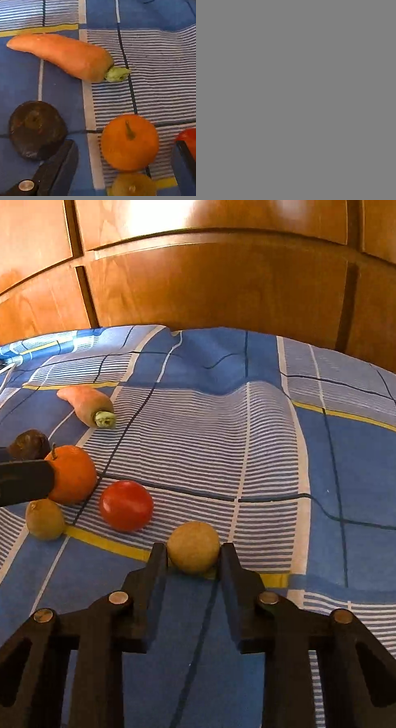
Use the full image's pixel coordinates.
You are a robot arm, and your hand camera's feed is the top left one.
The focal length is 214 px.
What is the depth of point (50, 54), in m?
0.171
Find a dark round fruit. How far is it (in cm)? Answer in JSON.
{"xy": [37, 130], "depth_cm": 13.0}
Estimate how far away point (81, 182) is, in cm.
13.5
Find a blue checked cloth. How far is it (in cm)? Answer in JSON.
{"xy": [160, 62], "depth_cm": 20.3}
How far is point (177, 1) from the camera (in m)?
0.231
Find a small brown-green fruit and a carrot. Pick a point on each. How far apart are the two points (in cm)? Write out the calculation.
Small brown-green fruit: at (133, 190), depth ≈ 12.0 cm
Carrot: at (65, 56), depth ≈ 16.7 cm
Difference in the image plane ≈ 10.3 cm
Depth difference = 16.7 - 12.0 = 4.7 cm
Straight-line distance = √(difference in the image plane² + depth difference²) = √(10.3² + 4.7²) = 11.3 cm
